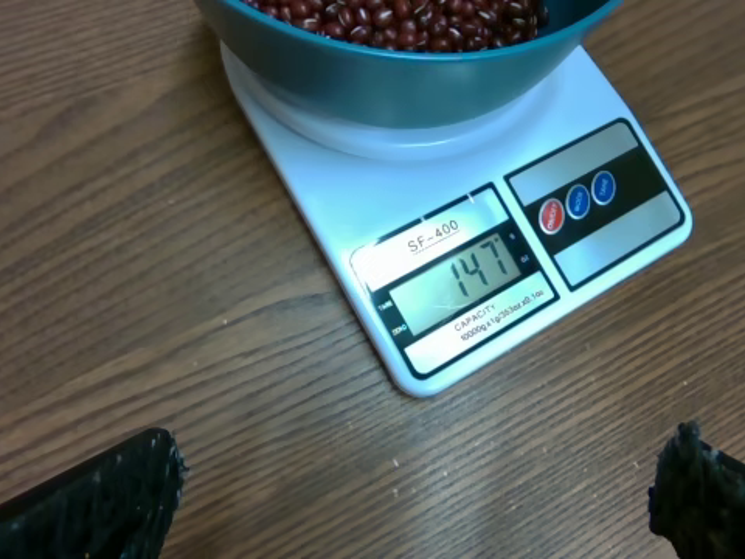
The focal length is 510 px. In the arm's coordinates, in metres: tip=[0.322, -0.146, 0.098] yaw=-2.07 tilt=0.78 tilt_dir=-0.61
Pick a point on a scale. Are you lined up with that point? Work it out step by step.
Scale: pixel (610, 218)
Where the gripper would land if it went straight down: (394, 452)
Offset right in the image ≈ 0.089 m
Offset up in the image ≈ 0.098 m
Image right, in the arm's axes = (cos(yaw), sin(yaw)) = (cos(-2.07), sin(-2.07)) = (-0.479, -0.878)
Image up, in the arm's axes = (-sin(yaw), cos(yaw)) = (0.878, -0.479)
Move = offset right · image right + offset up · image up = 0.089 · (-0.479, -0.878) + 0.098 · (0.878, -0.479) = (0.043, -0.125) m
New position = tip + move = (0.322, -0.146) + (0.043, -0.125) = (0.365, -0.271) m
Distance to move = √(0.043² + (-0.125)²) = 0.132 m
Lined up (within 0.02 m)? 0.132 ≥ 0.02, so no
